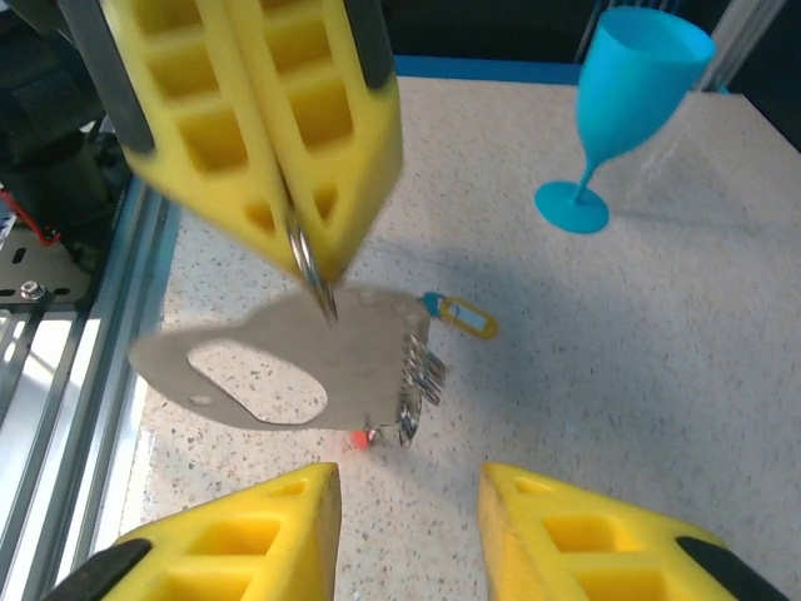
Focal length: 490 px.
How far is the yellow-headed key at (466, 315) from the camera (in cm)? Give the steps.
Real size ≈ 5.0 cm
Edges: (438, 303), (497, 330)
Size in the image = √((497 − 438)² + (330 − 303)²) = 65 px
Distance from the camera = focal length × real size ÷ size in the image = 490 × 5.0 ÷ 65 = 37.7 cm
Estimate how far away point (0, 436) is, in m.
0.29
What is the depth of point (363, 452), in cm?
30.9
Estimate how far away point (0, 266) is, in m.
0.35
